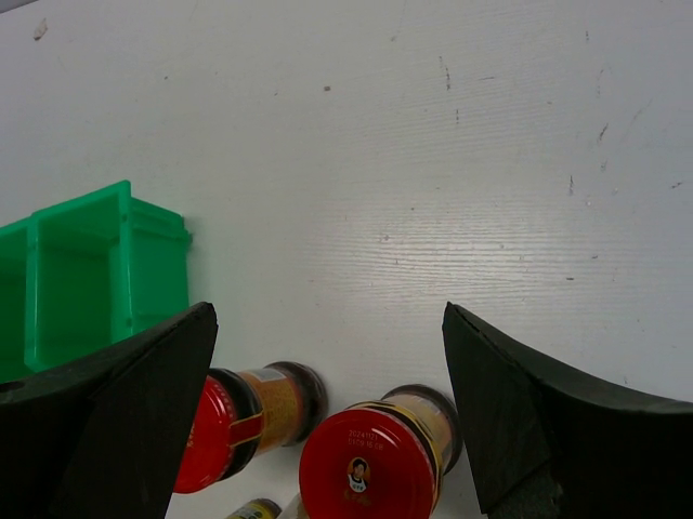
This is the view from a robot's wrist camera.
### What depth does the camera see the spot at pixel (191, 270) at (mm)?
420

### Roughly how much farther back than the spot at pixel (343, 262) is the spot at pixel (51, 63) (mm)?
198

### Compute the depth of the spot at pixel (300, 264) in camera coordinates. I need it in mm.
377

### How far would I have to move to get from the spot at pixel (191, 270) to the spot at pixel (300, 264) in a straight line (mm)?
122

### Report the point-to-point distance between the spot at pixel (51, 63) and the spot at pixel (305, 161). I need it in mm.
431

